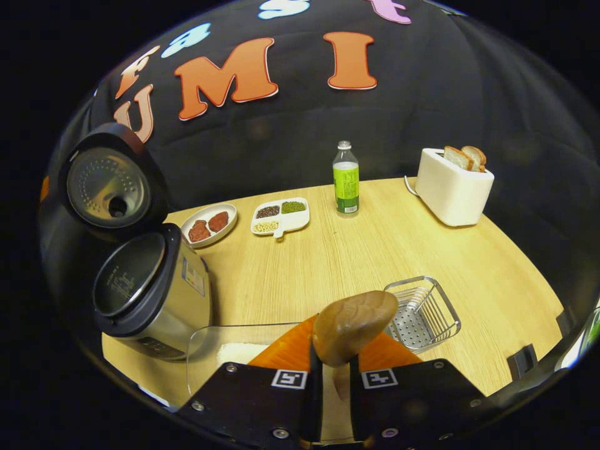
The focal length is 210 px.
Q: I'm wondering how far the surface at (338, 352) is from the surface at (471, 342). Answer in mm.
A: 276 mm
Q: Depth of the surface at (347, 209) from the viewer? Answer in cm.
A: 48.6 cm
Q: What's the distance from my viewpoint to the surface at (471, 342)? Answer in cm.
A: 15.9 cm
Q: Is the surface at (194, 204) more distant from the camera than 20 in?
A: Yes
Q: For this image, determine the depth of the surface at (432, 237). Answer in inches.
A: 14.7 in
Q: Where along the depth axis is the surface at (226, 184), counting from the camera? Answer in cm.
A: 71.9 cm
